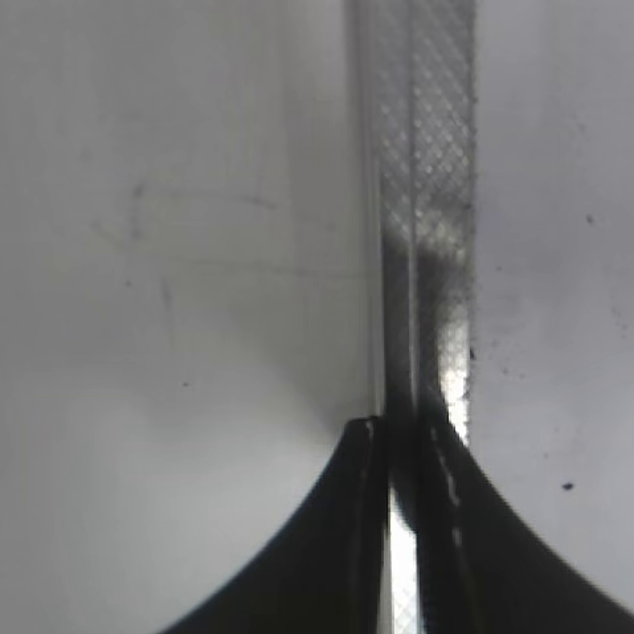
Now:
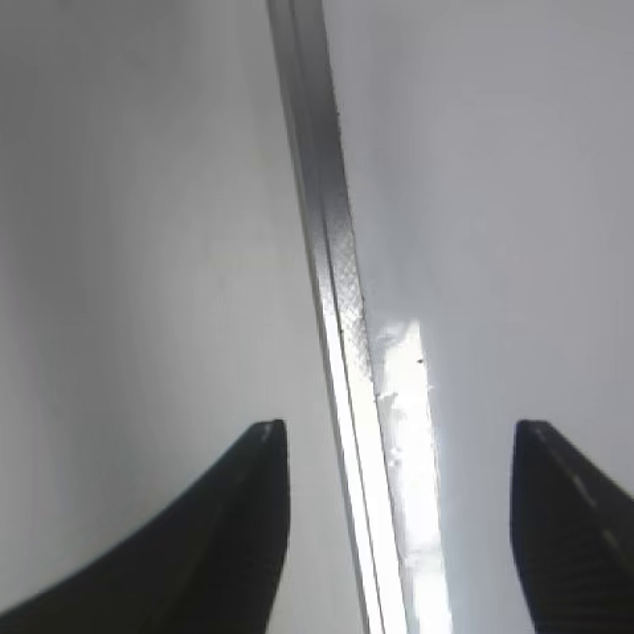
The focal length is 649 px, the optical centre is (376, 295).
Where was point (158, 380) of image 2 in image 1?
[51, 465]
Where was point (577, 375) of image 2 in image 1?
out of view
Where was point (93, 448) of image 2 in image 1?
out of view
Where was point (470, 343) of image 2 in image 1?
out of view
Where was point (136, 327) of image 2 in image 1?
[5, 357]
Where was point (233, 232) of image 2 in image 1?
[230, 164]
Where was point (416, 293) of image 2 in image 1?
[596, 322]
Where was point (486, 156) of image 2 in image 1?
out of view
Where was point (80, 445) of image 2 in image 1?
out of view
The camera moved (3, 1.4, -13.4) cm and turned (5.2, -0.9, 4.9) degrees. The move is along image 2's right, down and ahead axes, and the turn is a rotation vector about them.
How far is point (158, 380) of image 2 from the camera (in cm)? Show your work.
Match in image 1: (51, 465)
Lens distortion: small
Without the rotation = (51, 465) rotated by (-5.2, 0.9, -4.9) degrees = (73, 556)
Parallax in y = 556 - 380 = 176 px
Pixels from centre = 556 - 295 = 261 px
Depth = (focal length · move down - pixels from centre · move ahead) / parallax = (649 · 1.4 - 261 · (-13.4)) / 176 = (908.6 - (-3497.4)) / 176 = 4406 / 176 = 25.0 cm
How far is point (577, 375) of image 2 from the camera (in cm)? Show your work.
Match in image 1: out of view, so can't triangulate
Depth ≈ 27.8 cm
